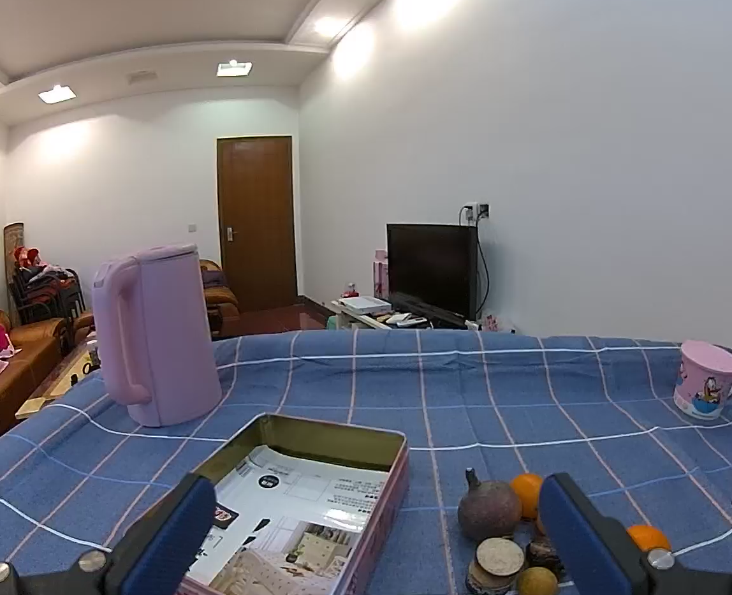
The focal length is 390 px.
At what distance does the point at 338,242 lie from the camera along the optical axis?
141.20 inches

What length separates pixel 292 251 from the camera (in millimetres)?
4640

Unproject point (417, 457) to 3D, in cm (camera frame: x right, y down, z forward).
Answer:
(5.0, 15.5, 35.5)

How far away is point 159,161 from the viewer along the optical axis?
147.31 inches

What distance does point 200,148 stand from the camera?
155.17 inches

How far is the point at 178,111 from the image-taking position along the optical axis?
3754mm

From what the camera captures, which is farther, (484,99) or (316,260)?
(316,260)

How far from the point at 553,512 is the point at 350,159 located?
331.0 cm

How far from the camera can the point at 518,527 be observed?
9.77 inches

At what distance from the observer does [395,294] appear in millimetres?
2391

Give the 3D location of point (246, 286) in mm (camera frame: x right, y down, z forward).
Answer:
(-1389, -154, 4417)

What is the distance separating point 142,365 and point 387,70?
8.834 ft

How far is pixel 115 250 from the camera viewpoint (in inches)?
142.90

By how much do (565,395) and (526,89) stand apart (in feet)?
4.89

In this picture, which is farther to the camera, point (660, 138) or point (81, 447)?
point (660, 138)

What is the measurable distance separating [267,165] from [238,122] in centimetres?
65.3

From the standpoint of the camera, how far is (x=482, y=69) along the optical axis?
164.9 centimetres

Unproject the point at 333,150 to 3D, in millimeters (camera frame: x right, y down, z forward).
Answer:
(-307, -1385, 3476)

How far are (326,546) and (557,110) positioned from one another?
1.64 m

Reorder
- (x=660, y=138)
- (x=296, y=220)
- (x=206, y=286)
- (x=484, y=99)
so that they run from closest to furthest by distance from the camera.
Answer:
(x=660, y=138) → (x=484, y=99) → (x=206, y=286) → (x=296, y=220)

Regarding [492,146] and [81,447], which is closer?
[81,447]

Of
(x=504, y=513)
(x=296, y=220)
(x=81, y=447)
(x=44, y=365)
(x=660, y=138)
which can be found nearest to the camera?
(x=504, y=513)

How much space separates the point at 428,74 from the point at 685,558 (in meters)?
2.43
